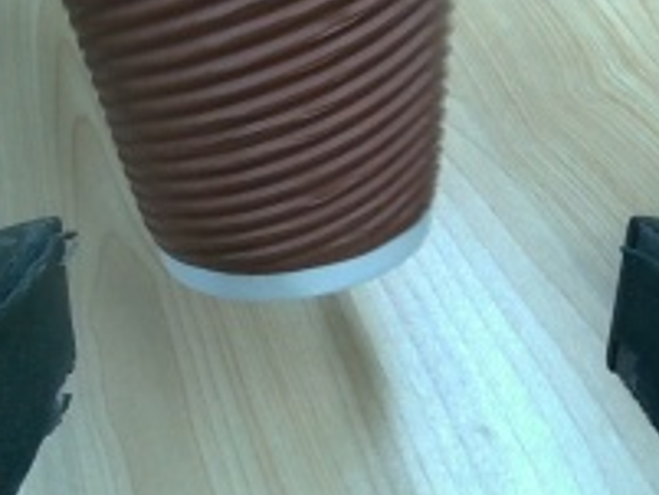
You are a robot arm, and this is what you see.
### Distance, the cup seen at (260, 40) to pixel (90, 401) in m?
It's about 0.135 m.

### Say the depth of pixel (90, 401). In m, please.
Close to 0.198 m.

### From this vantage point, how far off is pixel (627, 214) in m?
About 0.224 m from the camera.

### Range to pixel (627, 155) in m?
Looks like 0.237 m.

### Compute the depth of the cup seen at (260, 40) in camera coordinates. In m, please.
I'd say 0.101 m.

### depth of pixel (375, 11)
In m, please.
That's 0.102 m.

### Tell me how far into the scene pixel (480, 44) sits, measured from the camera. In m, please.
0.271 m, roughly.

